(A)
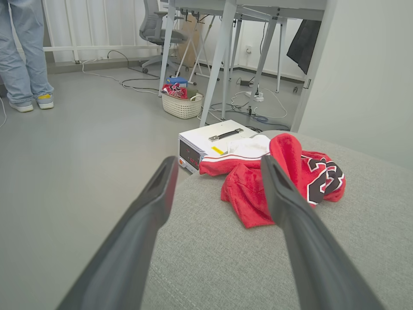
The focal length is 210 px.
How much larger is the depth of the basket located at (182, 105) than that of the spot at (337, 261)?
It's 1338 mm farther away.
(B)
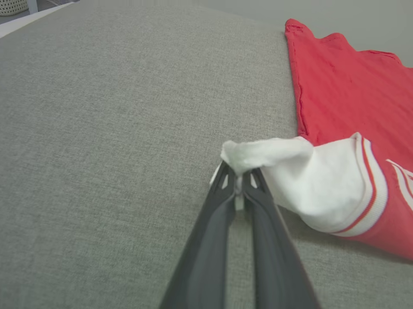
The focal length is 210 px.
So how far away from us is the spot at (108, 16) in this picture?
It's about 297 mm away.
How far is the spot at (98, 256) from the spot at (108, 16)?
It's about 312 mm.
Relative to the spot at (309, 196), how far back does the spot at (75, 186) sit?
35 mm.
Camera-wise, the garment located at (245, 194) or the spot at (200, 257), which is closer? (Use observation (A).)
That would be the spot at (200, 257).
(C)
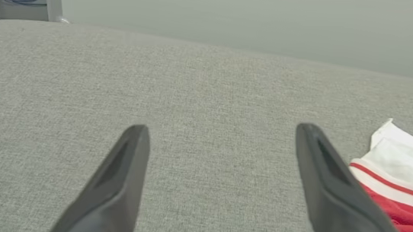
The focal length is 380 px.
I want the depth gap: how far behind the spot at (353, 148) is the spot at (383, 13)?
by 323 mm
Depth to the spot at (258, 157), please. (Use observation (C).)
It's about 281 mm away.
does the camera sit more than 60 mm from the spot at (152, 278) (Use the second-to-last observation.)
yes
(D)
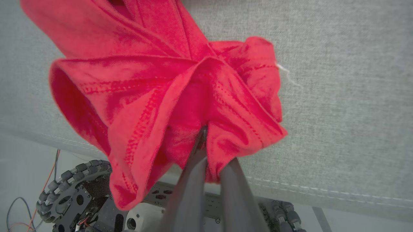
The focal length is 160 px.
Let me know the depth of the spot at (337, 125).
Around 92 mm.
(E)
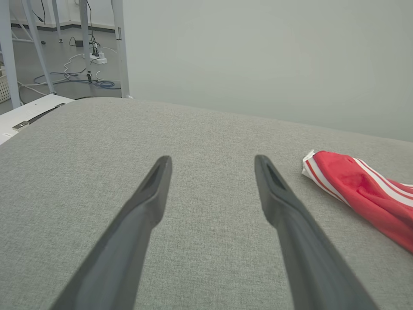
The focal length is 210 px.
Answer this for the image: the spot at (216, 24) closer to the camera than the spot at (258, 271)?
no
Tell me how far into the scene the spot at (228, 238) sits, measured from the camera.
Estimated at 219 mm.
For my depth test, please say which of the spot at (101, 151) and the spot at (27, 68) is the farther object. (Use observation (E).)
Probably the spot at (27, 68).
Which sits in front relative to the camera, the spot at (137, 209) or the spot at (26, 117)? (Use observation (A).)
The spot at (137, 209), I think.
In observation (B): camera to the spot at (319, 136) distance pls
Somewhere near 186 mm.
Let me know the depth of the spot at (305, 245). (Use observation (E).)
Around 63 mm.
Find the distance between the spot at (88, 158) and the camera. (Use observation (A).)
Estimated at 1053 mm.
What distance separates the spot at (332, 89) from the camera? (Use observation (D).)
It's about 89 mm away.
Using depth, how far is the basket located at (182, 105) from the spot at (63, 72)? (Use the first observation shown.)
Close to 1789 mm.
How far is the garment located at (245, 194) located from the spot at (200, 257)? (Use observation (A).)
approx 101 mm
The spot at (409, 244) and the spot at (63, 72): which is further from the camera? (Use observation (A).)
The spot at (63, 72) is more distant.
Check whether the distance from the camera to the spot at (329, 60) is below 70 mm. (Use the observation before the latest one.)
no
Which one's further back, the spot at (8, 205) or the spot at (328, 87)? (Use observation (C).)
It's the spot at (328, 87).
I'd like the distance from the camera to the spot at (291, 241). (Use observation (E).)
Roughly 67 mm.
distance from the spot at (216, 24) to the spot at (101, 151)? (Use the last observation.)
roughly 468 mm
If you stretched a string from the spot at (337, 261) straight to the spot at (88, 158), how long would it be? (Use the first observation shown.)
Looks like 1177 mm.
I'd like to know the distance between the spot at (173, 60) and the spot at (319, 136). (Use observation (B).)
Around 175 mm.
